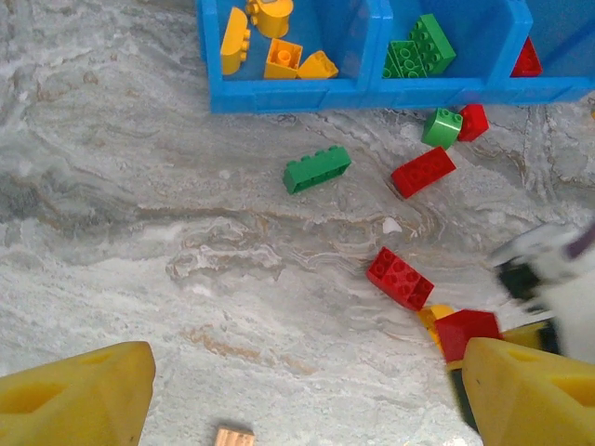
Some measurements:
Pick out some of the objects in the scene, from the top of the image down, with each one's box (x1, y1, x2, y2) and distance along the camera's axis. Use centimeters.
- blue plastic bin: [197, 0, 595, 113], 38.8 cm
- yellow toy block: [220, 7, 250, 75], 36.8 cm
- green toy block: [409, 14, 456, 75], 43.0 cm
- yellow toy block: [264, 38, 303, 79], 37.7 cm
- green toy block: [389, 41, 427, 78], 43.2 cm
- yellow toy block: [298, 50, 338, 79], 38.7 cm
- green toy block: [382, 52, 402, 79], 42.2 cm
- green toy block: [422, 109, 463, 150], 40.7 cm
- green toy block: [283, 146, 351, 194], 35.4 cm
- yellow toy block: [416, 305, 455, 351], 34.5 cm

